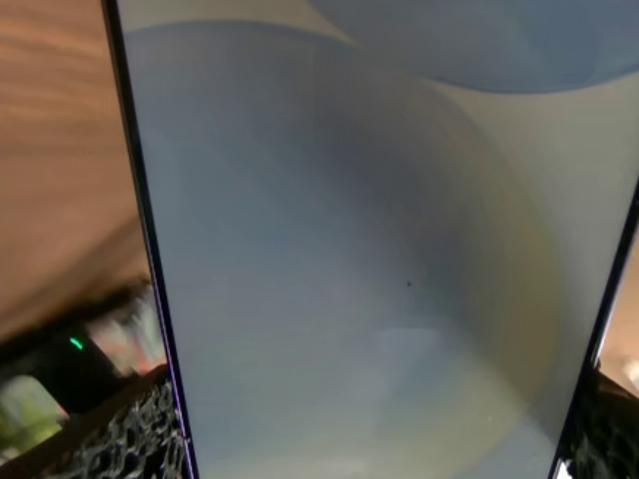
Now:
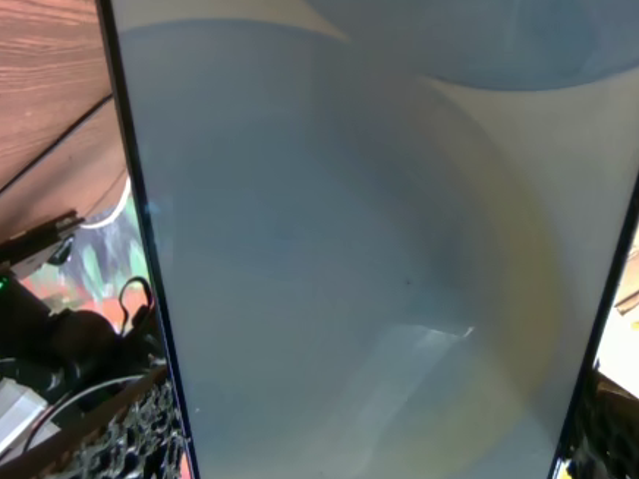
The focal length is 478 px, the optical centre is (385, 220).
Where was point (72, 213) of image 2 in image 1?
[141, 275]
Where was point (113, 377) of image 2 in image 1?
hidden
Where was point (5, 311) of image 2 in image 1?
[76, 367]
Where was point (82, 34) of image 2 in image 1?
hidden
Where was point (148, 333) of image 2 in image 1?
hidden
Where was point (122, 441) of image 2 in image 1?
on the gripper
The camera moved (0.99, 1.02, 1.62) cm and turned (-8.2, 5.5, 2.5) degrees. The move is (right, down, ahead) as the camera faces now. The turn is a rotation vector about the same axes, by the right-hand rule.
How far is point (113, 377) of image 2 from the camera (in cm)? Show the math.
Match in image 1: hidden, so can't triangulate
Estimated depth ≈ 49.0 cm
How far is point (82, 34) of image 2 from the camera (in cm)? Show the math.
Match in image 1: hidden, so can't triangulate
Estimated depth ≈ 31.2 cm
